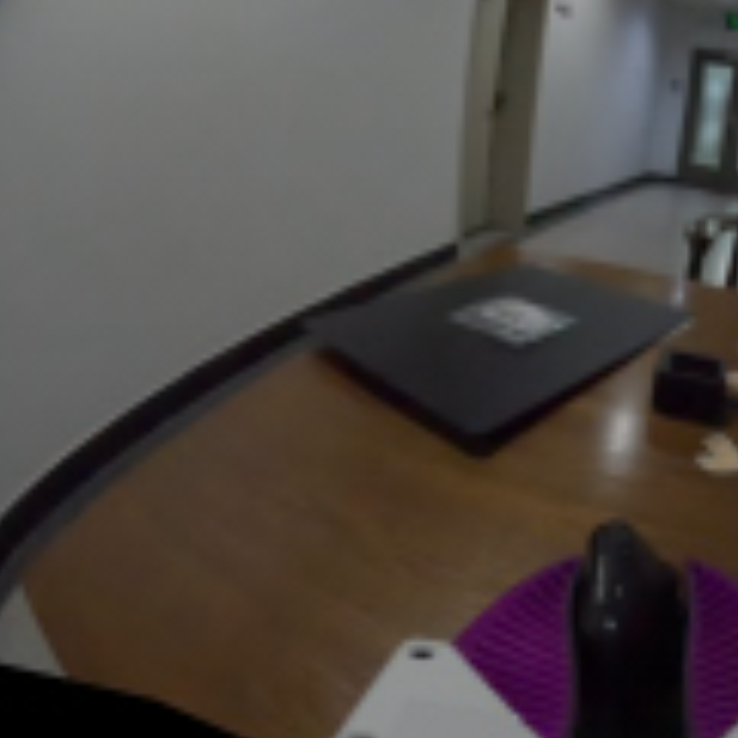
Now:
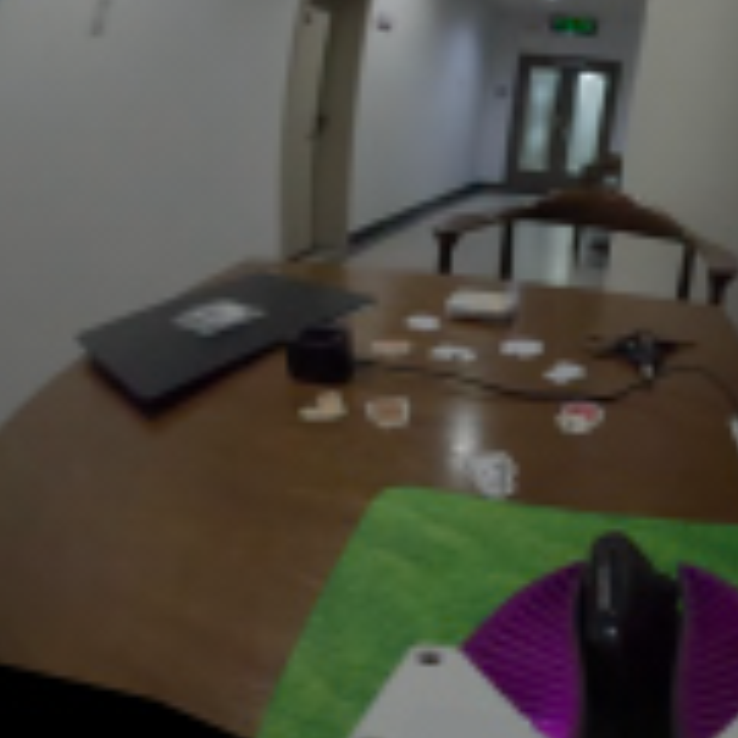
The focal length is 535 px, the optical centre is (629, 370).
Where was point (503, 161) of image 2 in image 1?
[676, 154]
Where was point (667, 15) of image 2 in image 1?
out of view
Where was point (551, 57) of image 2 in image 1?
[726, 54]
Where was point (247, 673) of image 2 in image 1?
out of view
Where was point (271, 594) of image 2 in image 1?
out of view
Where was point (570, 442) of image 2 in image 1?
out of view
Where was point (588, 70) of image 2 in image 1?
out of view
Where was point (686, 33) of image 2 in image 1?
out of view
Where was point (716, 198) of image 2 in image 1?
out of view
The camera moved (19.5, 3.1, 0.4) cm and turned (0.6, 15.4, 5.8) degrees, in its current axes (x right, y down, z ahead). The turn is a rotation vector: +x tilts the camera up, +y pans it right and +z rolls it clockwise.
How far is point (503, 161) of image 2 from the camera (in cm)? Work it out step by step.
Match in image 1: (676, 154)
Lens distortion: too large to triangulate
Estimated depth ≈ 604.3 cm
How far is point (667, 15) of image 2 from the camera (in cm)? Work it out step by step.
Match in image 1: out of view, so can't triangulate
Estimated depth ≈ 136.9 cm
